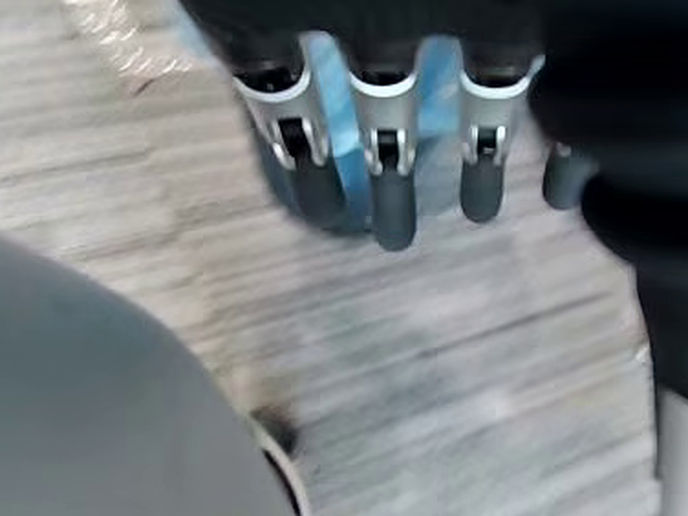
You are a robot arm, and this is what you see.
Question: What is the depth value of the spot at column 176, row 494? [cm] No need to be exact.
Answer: 16

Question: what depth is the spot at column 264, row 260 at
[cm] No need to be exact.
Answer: 62

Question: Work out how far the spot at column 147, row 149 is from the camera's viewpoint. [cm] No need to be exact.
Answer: 65

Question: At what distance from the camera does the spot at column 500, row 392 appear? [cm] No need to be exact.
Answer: 60

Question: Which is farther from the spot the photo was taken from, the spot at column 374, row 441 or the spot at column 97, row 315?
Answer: spot at column 374, row 441

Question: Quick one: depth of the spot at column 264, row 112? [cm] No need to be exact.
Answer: 14

